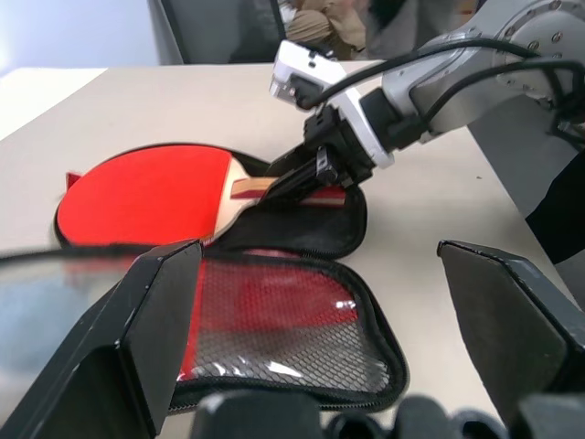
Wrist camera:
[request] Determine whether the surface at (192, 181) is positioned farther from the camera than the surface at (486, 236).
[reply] Yes
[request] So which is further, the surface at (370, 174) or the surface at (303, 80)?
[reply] surface at (370, 174)
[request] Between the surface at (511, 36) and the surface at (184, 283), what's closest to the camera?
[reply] surface at (184, 283)
